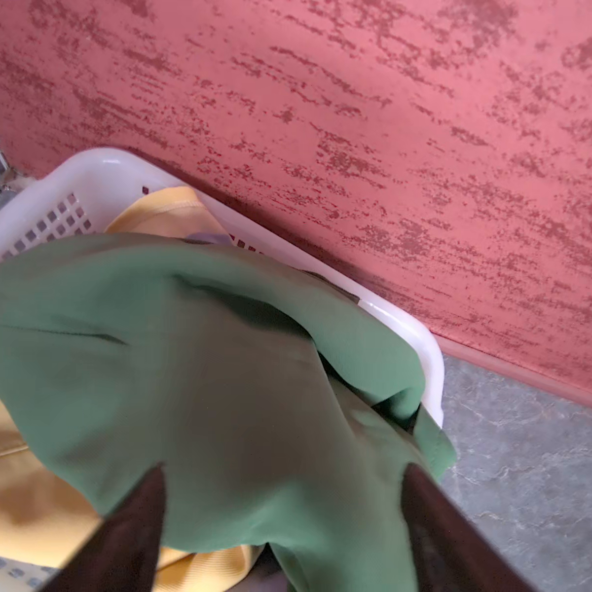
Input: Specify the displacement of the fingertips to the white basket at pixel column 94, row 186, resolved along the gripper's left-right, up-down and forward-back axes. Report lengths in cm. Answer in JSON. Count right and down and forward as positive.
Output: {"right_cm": -15.9, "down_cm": -3.7, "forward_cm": 22.6}
